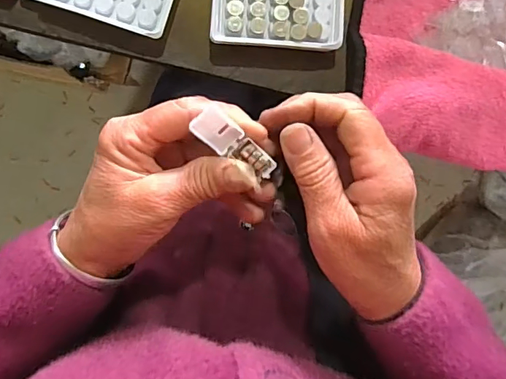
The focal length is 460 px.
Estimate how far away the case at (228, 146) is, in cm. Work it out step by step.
Opposite edges: (201, 111), (276, 181)
Physical size ≈ 6.0 cm
Size in pixels = sqrt((276 - 201)^2 + (181 - 111)^2) = 103 px
Distance from the camera = focal length * physical size / size in pixels = 460 * 6.0 / 103 = 26.8 cm
